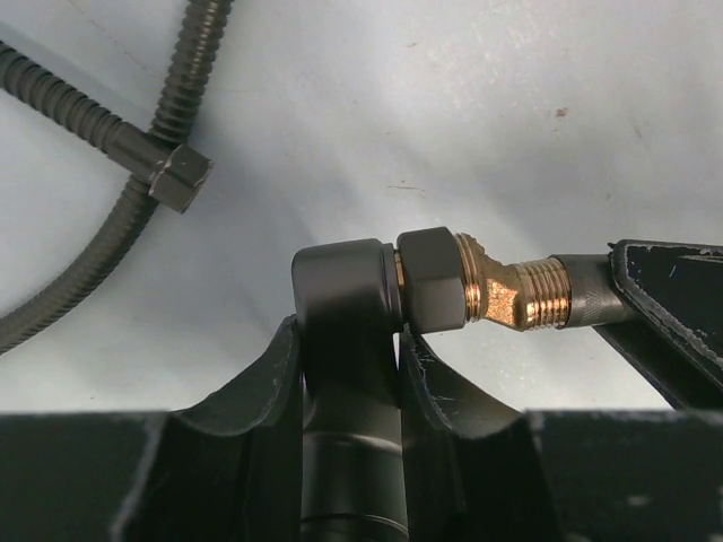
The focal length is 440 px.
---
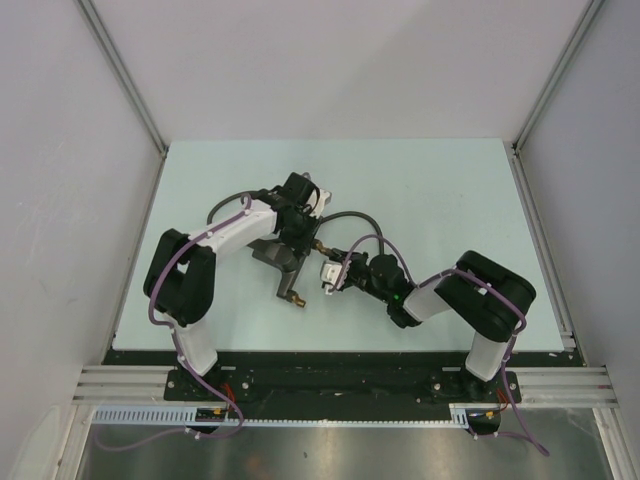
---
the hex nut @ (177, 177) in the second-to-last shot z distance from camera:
149 millimetres
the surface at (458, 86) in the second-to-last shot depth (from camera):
173 millimetres
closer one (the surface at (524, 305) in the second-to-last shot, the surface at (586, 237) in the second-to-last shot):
the surface at (524, 305) in the second-to-last shot
